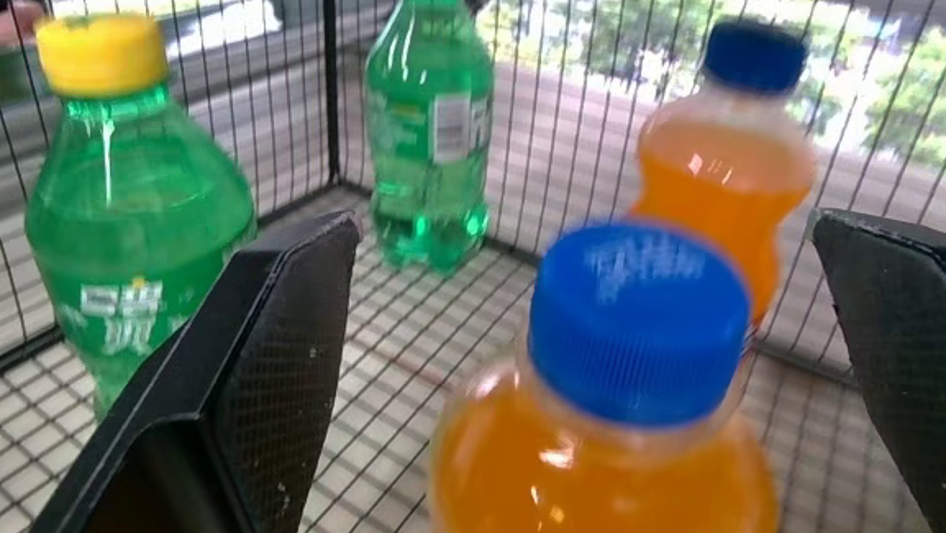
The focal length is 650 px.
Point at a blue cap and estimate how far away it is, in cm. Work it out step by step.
Pixel: (640, 323)
Endpoints: (531, 300), (742, 348)
Apparent size = √((742 - 531)² + (348 - 300)²) = 216 px
Actual size ≈ 3.2 cm
Distance from the camera = focal length × actual size / apparent size = 650 × 3.2 / 216 = 9.6 cm
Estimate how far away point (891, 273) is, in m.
0.082
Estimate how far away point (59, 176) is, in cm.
17.8
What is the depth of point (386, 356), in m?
0.297
